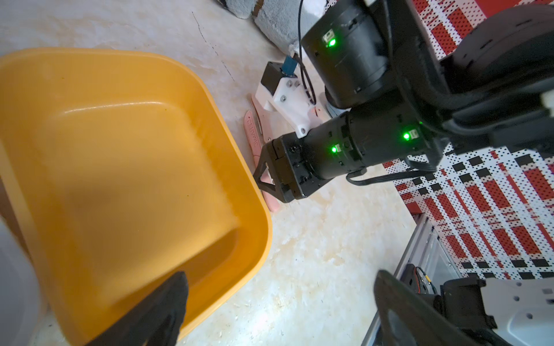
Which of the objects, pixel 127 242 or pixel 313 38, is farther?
pixel 127 242

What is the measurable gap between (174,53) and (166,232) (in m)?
0.25

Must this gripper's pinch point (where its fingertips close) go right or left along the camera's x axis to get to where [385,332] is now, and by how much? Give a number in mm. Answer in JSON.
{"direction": "right", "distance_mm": 47}

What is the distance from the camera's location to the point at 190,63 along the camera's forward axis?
1.016 feet

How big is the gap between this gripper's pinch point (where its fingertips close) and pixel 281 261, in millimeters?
191

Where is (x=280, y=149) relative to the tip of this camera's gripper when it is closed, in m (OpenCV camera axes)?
(0.001, -0.072, 0.112)

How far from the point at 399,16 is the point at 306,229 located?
270mm

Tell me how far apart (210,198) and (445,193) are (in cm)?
60.8

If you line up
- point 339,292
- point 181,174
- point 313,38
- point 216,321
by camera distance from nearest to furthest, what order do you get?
point 313,38
point 216,321
point 181,174
point 339,292

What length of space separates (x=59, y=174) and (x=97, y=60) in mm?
108

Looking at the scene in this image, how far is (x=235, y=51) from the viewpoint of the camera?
376 millimetres

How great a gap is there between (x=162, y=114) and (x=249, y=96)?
0.499 feet

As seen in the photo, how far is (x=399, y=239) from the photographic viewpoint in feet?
1.49

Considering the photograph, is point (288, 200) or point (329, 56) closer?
point (329, 56)

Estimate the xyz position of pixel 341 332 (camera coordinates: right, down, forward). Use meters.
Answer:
(0.093, 0.222, 0.285)

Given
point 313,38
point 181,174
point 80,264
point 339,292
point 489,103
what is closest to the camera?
point 489,103

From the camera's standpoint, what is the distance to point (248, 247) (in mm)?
226

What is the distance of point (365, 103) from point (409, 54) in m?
0.05

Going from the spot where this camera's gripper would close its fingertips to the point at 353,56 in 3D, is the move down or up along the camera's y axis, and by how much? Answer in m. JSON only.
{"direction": "up", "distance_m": 0.120}

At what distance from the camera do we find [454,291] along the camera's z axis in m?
0.29

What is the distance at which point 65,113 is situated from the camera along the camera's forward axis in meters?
0.20

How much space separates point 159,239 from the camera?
205 millimetres

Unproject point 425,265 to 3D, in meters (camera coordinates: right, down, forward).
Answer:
(0.356, 0.213, 0.469)

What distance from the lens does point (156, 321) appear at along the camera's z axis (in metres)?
0.07

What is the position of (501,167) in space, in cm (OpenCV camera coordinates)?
(50.4, -0.8, 43.8)

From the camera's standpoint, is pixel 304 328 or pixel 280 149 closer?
pixel 280 149

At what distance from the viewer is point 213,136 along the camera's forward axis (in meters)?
0.24
